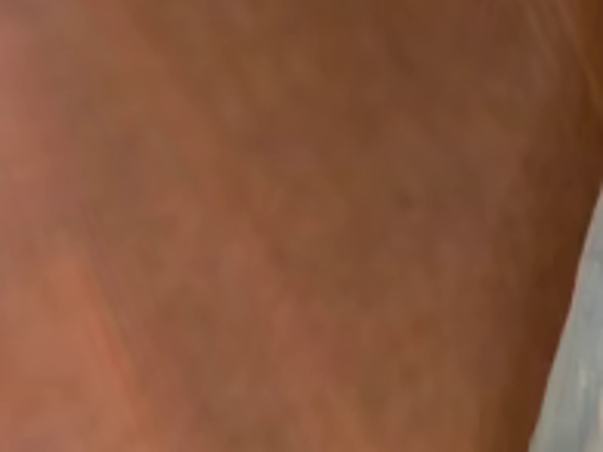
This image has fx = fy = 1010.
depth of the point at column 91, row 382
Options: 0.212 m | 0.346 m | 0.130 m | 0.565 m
0.212 m
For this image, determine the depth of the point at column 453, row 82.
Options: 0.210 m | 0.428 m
0.210 m
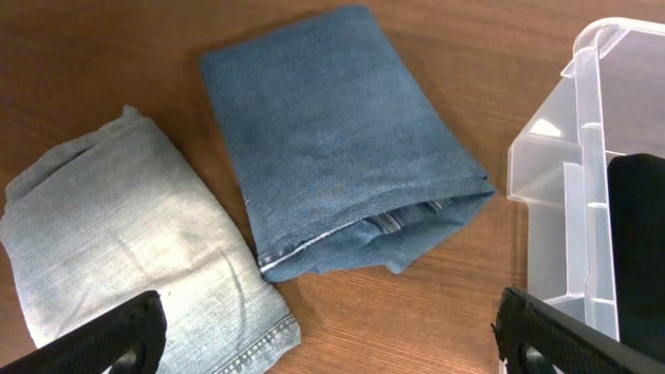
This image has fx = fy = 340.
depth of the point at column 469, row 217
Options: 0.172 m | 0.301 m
0.301 m
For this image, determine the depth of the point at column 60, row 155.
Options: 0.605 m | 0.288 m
0.288 m
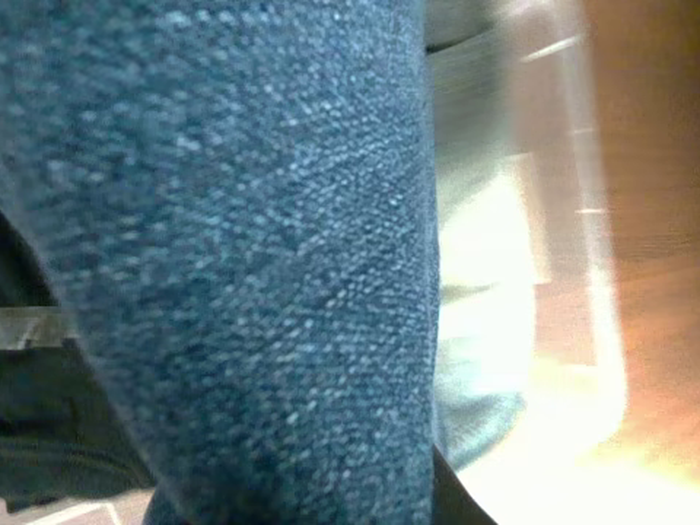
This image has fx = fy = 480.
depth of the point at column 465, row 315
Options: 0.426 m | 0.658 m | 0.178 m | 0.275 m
0.275 m
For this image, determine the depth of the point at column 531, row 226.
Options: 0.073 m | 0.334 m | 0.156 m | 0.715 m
0.334 m
